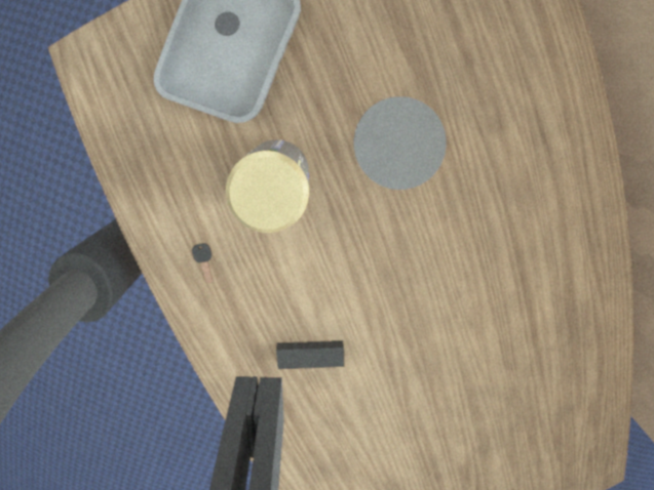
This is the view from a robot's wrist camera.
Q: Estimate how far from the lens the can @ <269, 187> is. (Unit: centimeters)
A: About 34.6 centimetres.
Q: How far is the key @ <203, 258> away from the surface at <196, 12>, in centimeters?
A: About 26.6 centimetres.
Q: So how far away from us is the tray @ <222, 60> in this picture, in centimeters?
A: About 42.2 centimetres.
